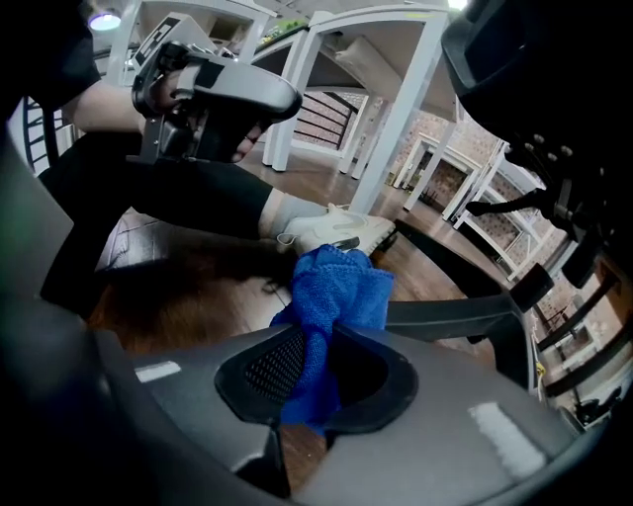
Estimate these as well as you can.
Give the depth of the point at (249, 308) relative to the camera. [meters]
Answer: 0.205
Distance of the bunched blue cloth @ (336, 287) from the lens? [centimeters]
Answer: 10.6
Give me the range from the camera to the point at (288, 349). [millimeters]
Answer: 81
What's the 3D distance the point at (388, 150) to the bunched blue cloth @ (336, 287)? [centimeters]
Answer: 39.3
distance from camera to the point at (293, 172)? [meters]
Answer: 0.802
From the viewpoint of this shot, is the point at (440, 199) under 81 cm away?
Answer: no
